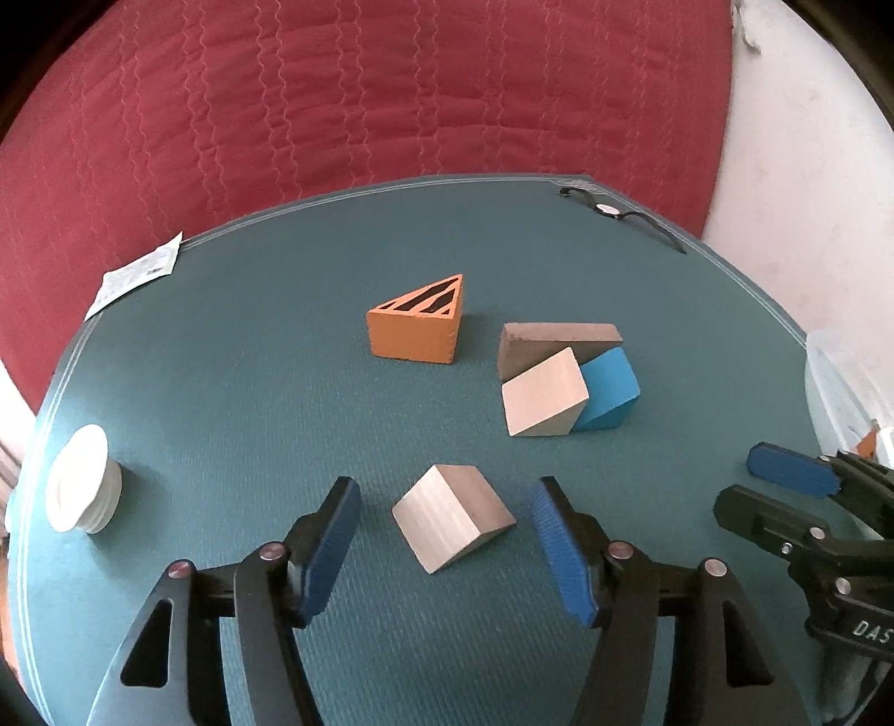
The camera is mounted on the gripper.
Input: What's the z-distance of the pale wooden block near x=451, y=510 from the camera?
[a] 109 mm
[b] 50 mm
[c] 74 mm
Output: a
Input: Would you say the pale wooden block near x=451, y=510 is wider than 20 mm?
[a] No
[b] Yes
Output: b
